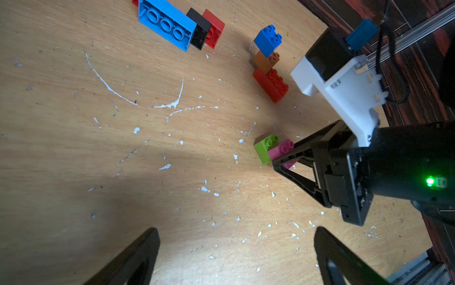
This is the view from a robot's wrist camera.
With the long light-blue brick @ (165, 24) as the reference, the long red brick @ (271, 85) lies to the right in the picture.
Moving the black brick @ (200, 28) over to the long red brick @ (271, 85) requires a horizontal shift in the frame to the right.
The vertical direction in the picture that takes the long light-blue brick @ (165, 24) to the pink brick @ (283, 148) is down.
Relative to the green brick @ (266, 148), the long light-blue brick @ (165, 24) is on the left in the image.
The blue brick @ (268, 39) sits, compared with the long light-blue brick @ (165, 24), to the right in the photo.
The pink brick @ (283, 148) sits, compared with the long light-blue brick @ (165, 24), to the right in the photo.
